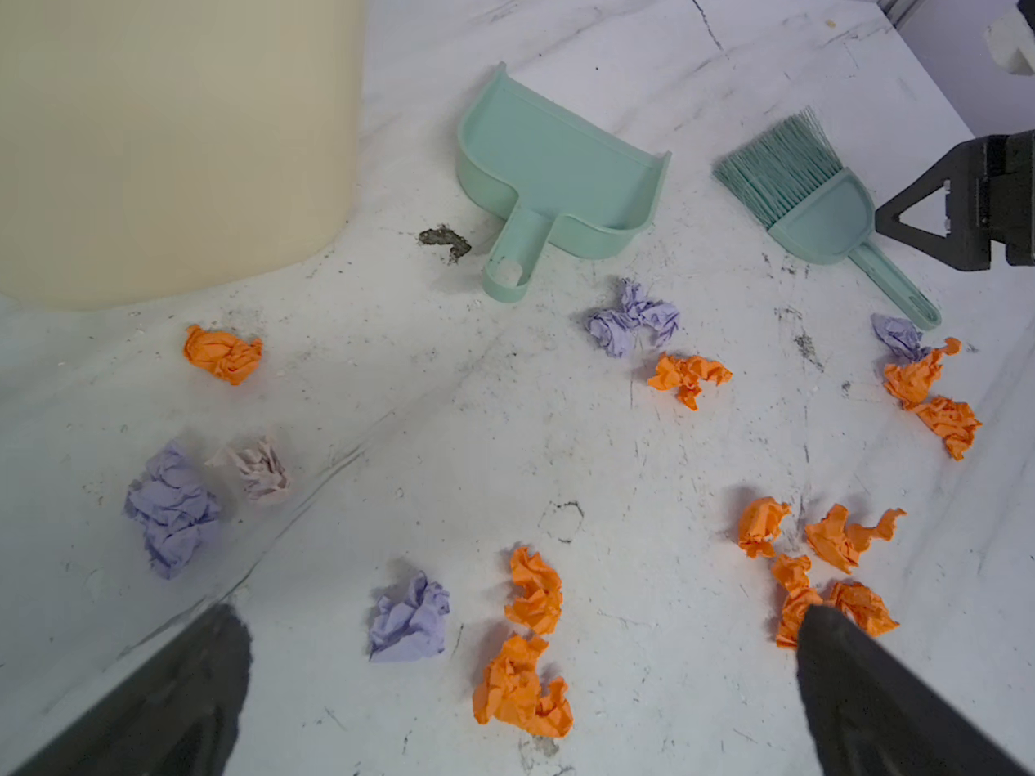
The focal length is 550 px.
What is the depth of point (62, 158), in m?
0.19
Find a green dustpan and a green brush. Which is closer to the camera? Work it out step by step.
Green dustpan: at (544, 171), depth ≈ 39.2 cm
Green brush: at (790, 177), depth ≈ 45.4 cm
Depths: 39.2 < 45.4
Closer to the camera: green dustpan
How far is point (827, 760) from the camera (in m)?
0.09
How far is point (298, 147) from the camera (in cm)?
24.1
